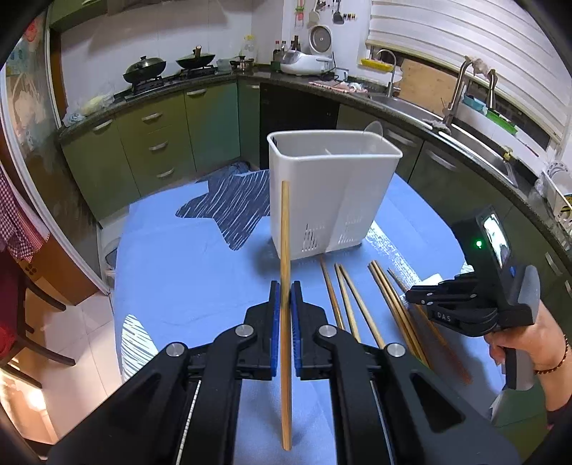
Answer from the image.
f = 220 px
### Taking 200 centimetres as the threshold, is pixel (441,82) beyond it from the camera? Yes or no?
No.

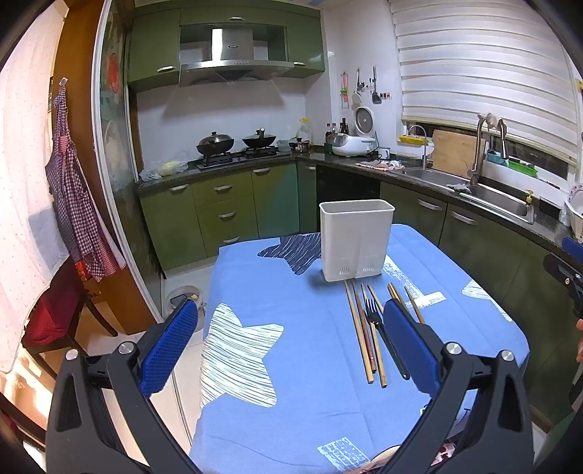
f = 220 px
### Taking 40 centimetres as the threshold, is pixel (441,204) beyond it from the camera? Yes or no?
Yes.

